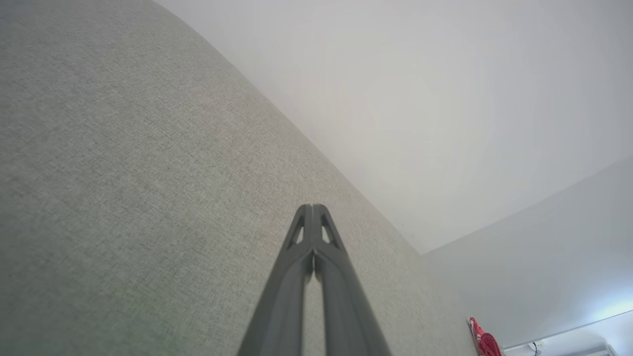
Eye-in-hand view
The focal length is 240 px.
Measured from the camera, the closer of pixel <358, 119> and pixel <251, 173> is pixel <251, 173>.
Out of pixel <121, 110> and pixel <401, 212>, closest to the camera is pixel <121, 110>.
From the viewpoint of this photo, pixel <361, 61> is 56.4 centimetres away.
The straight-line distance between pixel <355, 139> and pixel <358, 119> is 5.8 centimetres.
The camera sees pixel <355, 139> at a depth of 66.8 centimetres.
